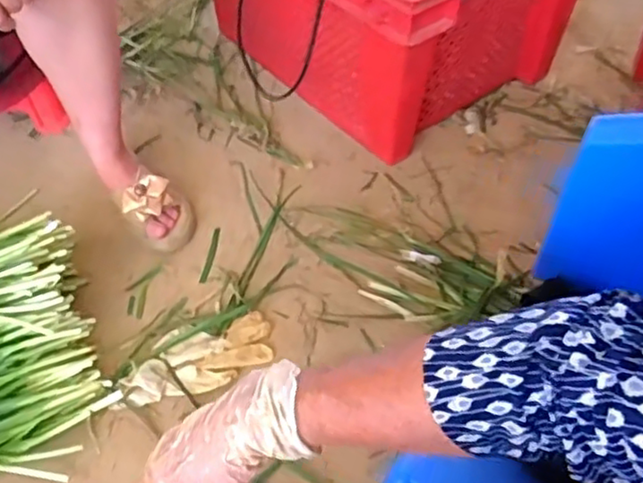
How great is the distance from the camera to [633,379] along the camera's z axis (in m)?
0.307

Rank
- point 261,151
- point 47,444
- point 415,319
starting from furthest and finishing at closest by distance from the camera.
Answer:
point 261,151 > point 415,319 > point 47,444

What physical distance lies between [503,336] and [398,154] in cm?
78.0

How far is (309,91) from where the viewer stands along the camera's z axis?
1219mm

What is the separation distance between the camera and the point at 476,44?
3.646 ft

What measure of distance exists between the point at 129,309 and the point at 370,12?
532mm

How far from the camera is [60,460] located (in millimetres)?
762

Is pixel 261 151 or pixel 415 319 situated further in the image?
pixel 261 151

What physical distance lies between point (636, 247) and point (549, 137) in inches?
27.72

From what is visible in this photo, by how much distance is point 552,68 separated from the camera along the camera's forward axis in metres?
1.287

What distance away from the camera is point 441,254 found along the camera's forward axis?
3.278 ft

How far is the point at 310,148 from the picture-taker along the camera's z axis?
3.850 ft

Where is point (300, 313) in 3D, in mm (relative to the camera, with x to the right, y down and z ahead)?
(-34, 102, 941)

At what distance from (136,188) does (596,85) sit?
2.737 ft

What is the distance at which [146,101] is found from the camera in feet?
4.085

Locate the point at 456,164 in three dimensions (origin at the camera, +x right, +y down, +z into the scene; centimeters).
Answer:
(21.5, -12.5, 114.8)

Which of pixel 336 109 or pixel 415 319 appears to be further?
pixel 336 109

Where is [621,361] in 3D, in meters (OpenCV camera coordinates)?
(0.132, 0.055, 0.319)

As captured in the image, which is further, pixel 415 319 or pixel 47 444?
pixel 415 319

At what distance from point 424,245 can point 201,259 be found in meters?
0.331

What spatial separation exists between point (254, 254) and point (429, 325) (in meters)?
0.279

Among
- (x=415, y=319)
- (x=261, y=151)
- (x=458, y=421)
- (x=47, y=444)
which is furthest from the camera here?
(x=261, y=151)

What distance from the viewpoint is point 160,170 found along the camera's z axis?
1088 millimetres
